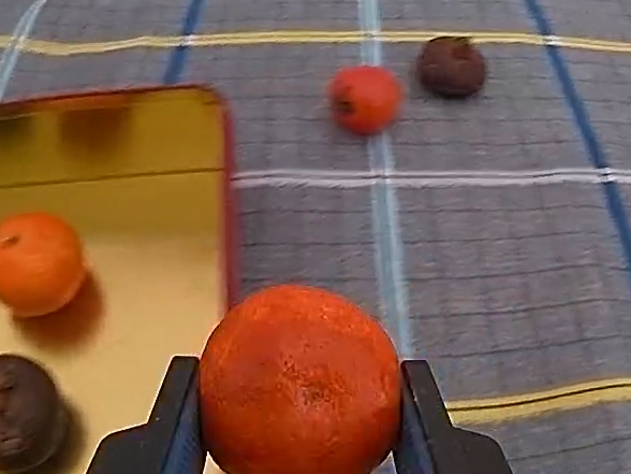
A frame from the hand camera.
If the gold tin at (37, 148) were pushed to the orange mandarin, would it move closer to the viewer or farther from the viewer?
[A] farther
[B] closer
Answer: B
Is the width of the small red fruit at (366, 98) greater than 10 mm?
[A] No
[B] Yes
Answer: B
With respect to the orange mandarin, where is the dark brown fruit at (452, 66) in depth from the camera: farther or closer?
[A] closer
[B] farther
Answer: B
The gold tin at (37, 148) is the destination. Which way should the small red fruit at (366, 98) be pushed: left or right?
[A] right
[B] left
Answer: B
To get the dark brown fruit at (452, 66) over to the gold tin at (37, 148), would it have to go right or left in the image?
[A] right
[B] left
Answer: B
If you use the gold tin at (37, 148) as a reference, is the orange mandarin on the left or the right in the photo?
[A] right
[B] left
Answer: A
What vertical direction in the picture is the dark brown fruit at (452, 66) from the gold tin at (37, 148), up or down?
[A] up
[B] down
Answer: A
